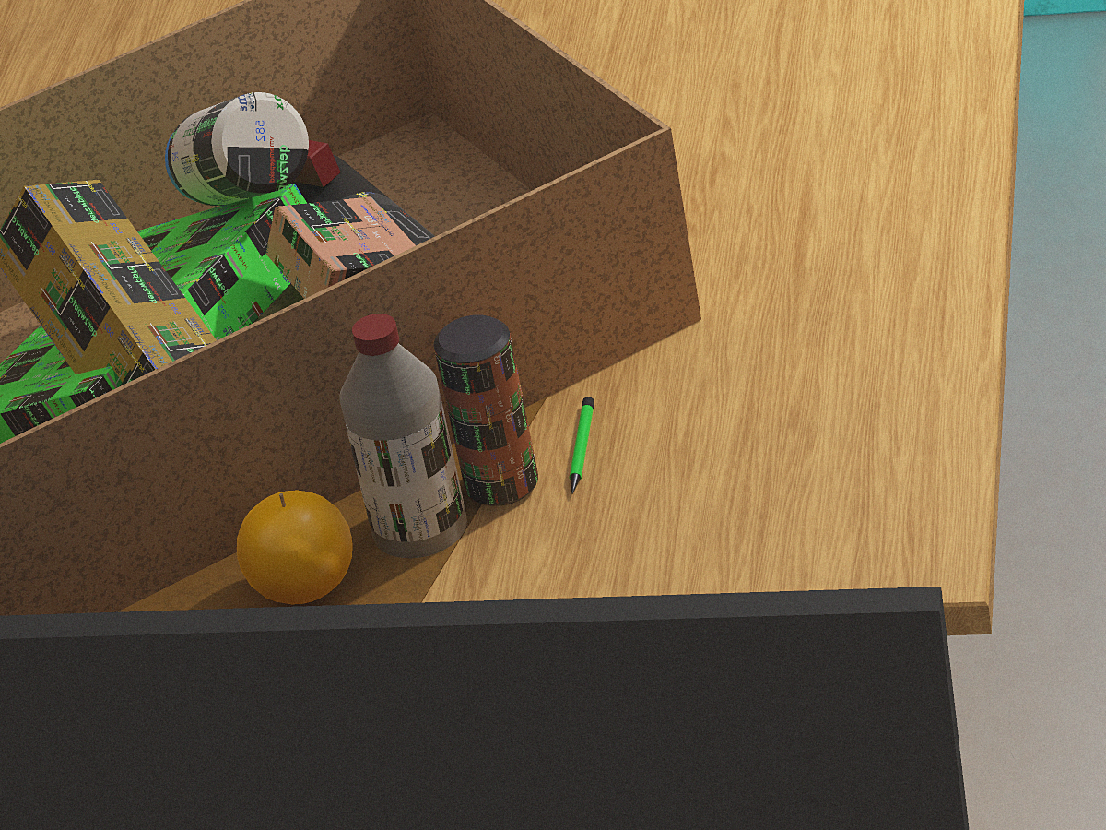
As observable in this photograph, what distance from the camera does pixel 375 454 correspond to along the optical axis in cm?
238.7

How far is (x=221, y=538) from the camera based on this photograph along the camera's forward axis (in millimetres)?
2462

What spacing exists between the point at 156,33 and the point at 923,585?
1.052 meters

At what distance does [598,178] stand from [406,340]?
180 mm

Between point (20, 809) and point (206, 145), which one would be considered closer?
point (20, 809)

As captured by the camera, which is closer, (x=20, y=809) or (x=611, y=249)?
(x=20, y=809)

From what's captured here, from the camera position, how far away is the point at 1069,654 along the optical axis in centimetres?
328.8

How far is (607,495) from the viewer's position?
2463mm

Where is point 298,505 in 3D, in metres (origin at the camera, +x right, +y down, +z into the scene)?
(-0.173, 0.062, 2.387)

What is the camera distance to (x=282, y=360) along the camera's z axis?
95.23 inches

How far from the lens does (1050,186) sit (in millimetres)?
3900

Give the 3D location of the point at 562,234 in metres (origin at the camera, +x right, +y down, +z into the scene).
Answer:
(0.007, -0.128, 2.501)

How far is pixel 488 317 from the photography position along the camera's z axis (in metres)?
2.421

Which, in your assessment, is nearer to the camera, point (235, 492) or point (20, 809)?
point (20, 809)

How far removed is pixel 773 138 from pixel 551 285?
1.149 feet

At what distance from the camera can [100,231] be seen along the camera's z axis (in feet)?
8.203

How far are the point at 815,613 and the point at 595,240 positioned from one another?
697 millimetres
